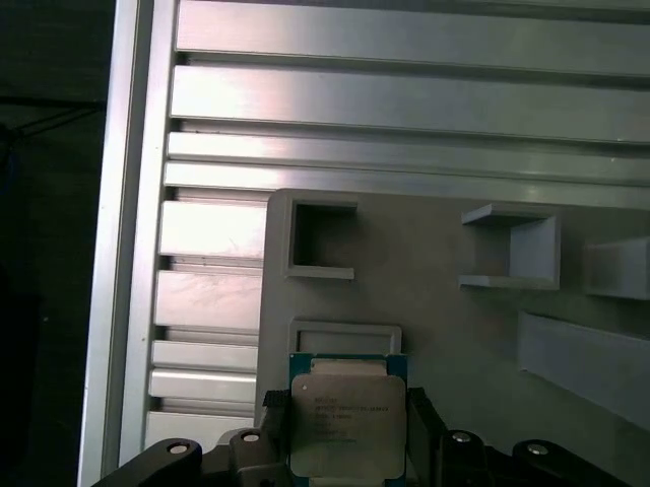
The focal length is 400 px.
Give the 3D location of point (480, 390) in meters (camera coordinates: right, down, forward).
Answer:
(0.086, 0.077, 0.217)

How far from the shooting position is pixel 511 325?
0.219 m

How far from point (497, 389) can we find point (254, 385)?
133mm

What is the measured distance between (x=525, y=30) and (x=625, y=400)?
0.666 ft

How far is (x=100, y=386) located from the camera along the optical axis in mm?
225

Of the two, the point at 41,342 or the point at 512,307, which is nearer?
the point at 512,307

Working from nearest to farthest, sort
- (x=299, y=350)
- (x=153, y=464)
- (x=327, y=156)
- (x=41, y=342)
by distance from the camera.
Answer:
(x=153, y=464)
(x=299, y=350)
(x=327, y=156)
(x=41, y=342)

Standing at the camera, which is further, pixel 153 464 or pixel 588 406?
pixel 588 406

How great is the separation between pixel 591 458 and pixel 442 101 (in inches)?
8.40

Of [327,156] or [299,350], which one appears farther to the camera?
[327,156]

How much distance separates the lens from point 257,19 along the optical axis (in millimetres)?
235

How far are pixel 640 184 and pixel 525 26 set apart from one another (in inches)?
4.44

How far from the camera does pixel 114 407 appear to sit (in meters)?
0.225

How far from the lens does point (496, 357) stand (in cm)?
21.8

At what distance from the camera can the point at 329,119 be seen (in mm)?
232

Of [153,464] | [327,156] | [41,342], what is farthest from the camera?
[41,342]

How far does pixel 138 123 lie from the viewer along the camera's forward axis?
0.764ft

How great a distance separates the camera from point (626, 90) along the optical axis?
0.231 m

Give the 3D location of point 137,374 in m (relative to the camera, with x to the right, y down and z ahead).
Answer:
(-0.104, 0.072, 0.226)

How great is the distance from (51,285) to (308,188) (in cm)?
112.5

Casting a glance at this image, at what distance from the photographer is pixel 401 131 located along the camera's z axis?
0.232 m

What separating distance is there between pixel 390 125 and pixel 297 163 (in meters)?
0.058

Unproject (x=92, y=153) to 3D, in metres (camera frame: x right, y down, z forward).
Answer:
(-0.631, -0.258, 1.097)
